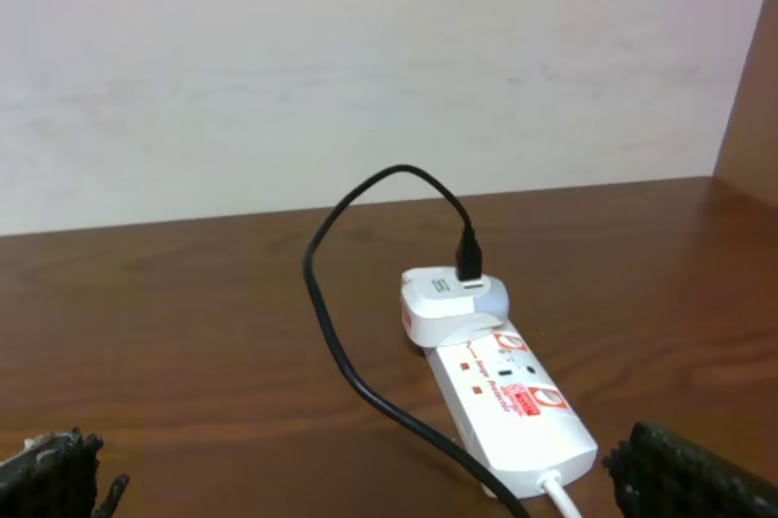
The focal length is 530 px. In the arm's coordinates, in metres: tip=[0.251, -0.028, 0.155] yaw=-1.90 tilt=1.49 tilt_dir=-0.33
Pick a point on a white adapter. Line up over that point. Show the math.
White adapter: pixel (455, 299)
Going straight down, the gripper lands: below the picture
Error right in the picture ~ 0.066 m
Error up in the picture ~ 0.228 m
Picture right, in the arm's axes = (cos(yaw), sin(yaw)) = (cos(-1.90), sin(-1.90)) = (-0.323, -0.946)
Picture up, in the arm's axes = (-sin(yaw), cos(yaw)) = (0.946, -0.323)
Move = error right * picture right + error up * picture up = 0.066 * (-0.323, -0.946) + 0.228 * (0.946, -0.323) = (0.194, -0.136) m
Target = tip + move = (0.251, -0.028) + (0.194, -0.136) = (0.445, -0.164) m
Distance to move = sqrt(0.194**2 + (-0.136)**2) = 0.237 m
Already lined up (within 0.02 m)? 0.237 >= 0.02, so no
